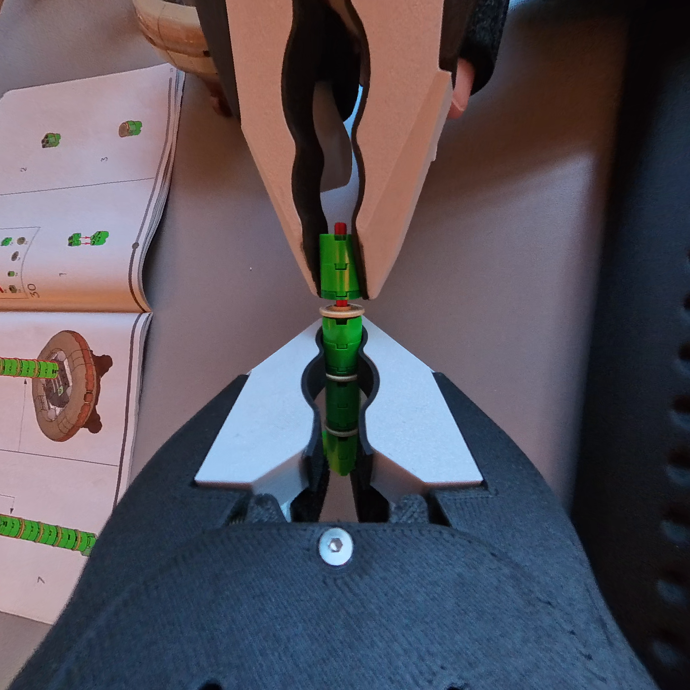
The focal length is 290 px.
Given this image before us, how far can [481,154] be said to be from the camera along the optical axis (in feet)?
0.551

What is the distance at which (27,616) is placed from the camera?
18.0 centimetres

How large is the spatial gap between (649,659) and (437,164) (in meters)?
0.241

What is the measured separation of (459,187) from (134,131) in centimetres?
23.9

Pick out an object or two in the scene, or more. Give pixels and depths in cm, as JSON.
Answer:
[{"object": "tan round model", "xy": [175, 37], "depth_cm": 15.5}, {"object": "end segment", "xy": [339, 267], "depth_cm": 10.2}, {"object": "grey table", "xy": [485, 261], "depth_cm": 16.0}, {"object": "open instruction booklet", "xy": [74, 209], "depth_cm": 20.9}]

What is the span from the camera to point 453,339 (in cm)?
15.8

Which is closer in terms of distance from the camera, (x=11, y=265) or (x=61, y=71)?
(x=11, y=265)

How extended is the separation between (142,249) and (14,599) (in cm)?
23.6

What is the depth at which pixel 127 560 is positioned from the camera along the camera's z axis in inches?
2.06

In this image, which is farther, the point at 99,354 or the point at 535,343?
the point at 99,354

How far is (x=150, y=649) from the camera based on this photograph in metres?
0.040

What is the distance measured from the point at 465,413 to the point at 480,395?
0.263ft

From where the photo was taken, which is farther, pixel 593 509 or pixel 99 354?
pixel 99 354

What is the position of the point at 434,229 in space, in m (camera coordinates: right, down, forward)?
(0.052, -0.067, 0.167)

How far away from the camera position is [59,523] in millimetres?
185

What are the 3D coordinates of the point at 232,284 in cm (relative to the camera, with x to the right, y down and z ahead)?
(-7.3, -3.9, 18.6)

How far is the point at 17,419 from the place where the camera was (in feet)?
0.656

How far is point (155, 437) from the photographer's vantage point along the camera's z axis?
18.2cm
